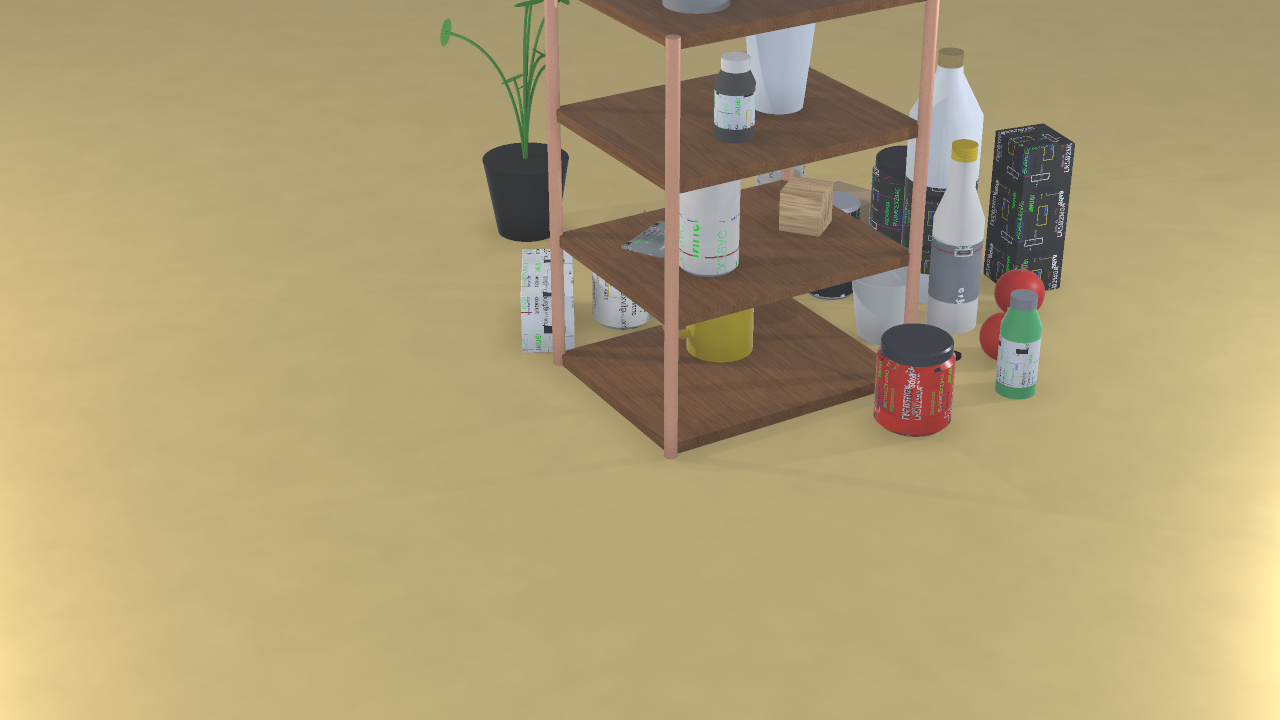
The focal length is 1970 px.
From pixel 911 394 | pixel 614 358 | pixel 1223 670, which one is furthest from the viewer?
pixel 614 358

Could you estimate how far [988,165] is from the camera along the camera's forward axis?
2.826 metres

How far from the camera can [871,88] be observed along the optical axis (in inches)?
122.50

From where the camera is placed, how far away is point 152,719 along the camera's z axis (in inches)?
67.18

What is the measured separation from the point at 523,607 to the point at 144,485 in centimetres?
46.3

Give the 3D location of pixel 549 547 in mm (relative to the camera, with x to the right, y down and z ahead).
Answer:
(-89, 185, 1945)

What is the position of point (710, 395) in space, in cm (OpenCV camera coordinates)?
(7.9, 4.0, 219.2)

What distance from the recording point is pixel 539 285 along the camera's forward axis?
2.304 m

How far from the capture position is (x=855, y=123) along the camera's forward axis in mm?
2099

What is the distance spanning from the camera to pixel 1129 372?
2.268 m

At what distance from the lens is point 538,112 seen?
3.019 m

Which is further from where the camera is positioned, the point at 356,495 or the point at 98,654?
the point at 356,495

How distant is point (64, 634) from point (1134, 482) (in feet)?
3.546

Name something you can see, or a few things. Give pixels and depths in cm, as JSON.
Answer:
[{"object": "box", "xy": [542, 302], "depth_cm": 228.3}]

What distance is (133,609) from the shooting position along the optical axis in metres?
1.853

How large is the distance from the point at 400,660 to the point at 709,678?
0.919ft

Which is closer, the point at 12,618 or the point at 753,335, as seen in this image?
the point at 12,618

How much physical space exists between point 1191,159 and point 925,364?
94.6cm
